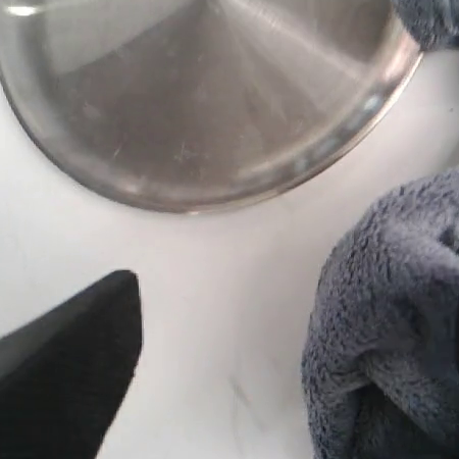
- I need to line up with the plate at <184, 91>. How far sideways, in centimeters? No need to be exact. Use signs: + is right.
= -6
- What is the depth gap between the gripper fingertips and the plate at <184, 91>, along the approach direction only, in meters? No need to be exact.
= 0.19
